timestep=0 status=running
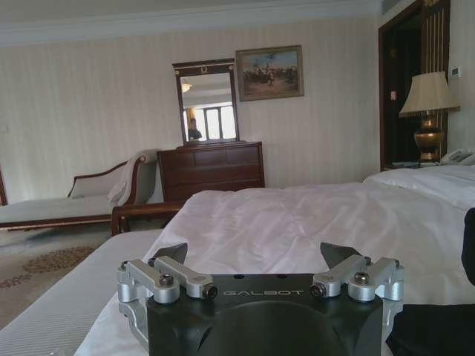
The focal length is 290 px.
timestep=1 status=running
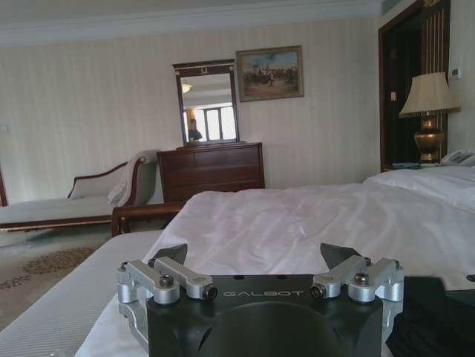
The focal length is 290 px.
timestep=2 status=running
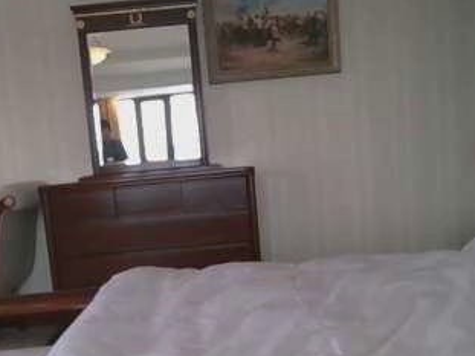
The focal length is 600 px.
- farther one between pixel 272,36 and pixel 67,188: pixel 272,36
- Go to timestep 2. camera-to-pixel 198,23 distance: 3.71 m
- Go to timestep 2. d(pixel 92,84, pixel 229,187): 1.08 m
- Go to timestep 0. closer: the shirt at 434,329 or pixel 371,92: the shirt at 434,329
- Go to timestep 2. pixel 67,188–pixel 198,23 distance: 1.28 m
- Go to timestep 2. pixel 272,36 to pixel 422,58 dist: 0.93 m
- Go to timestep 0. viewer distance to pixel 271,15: 3.48 m
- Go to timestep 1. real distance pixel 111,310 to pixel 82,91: 3.72 m
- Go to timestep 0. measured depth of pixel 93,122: 3.62 m
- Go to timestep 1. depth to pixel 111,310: 0.54 m
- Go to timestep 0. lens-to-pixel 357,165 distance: 3.79 m
